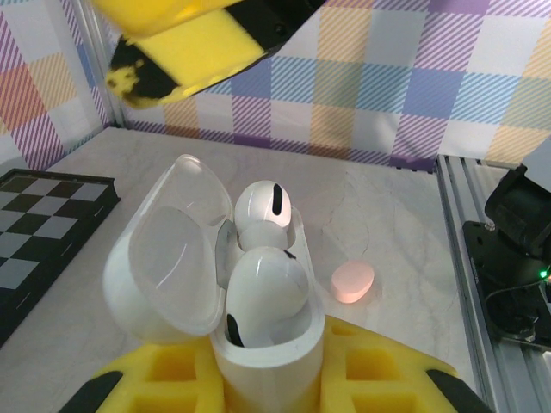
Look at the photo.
Pixel 41,311 sits 15 in from the camera.
The open white case seen at 267,361 is at a depth of 2 in.
Ranking pixel 280,93 and pixel 485,82 by depth, the farther comes out as pixel 280,93.
From the camera's viewpoint, the closer of pixel 304,181 and pixel 430,291 is pixel 430,291.
The depth at pixel 459,40 is 22 in.
As the crow flies, pixel 280,93 to the open white case seen at 267,361 is 27 in.
